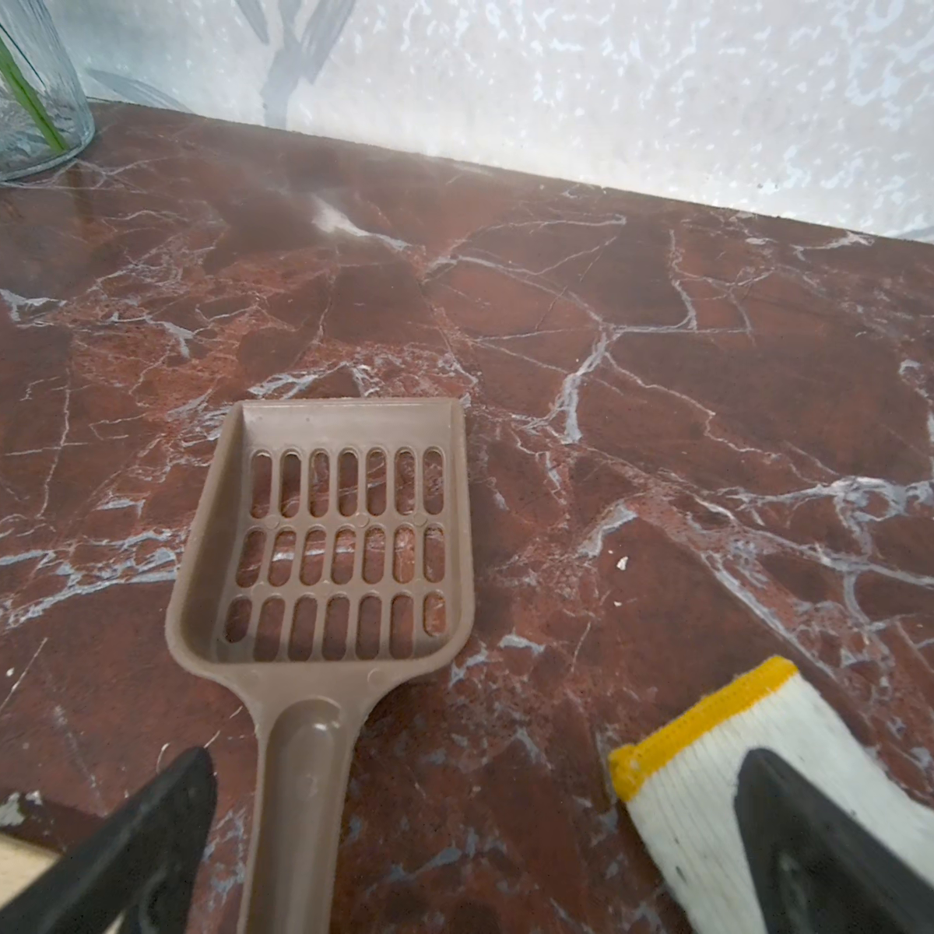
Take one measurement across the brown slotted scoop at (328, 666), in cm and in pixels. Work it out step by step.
Actual size ≈ 7.0 cm
Edge pixels: (183, 666), (441, 666)
Size in pixels = 441 − 183 = 258 px
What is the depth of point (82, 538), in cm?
18.8
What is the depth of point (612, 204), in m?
0.355
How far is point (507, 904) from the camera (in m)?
0.135
